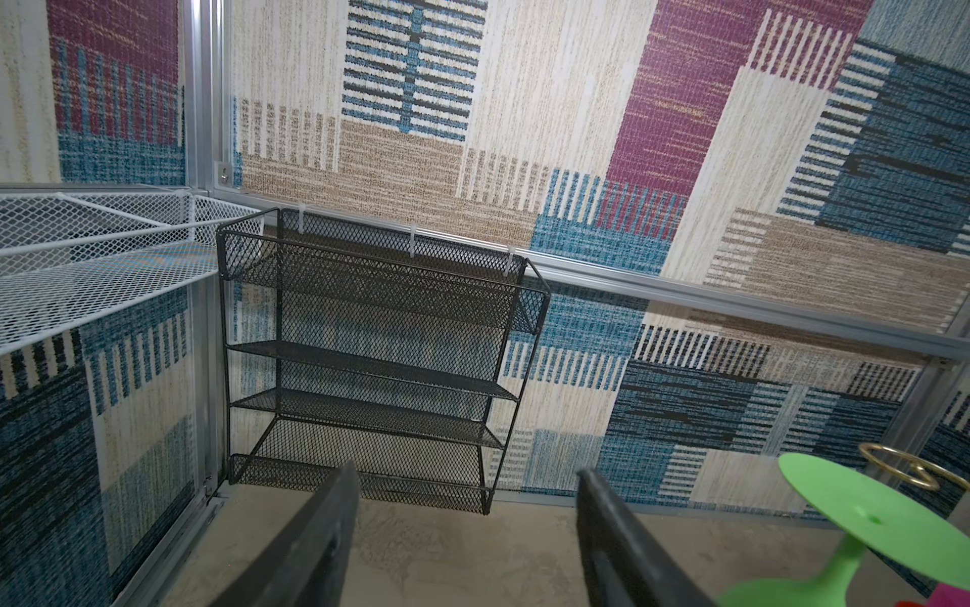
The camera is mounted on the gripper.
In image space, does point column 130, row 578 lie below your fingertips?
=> yes
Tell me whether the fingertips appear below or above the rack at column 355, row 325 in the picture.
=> below
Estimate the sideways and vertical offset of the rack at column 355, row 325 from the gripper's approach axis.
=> left by 16.9 centimeters and down by 17.7 centimeters
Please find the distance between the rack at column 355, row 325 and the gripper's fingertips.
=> approximately 44.3 centimeters
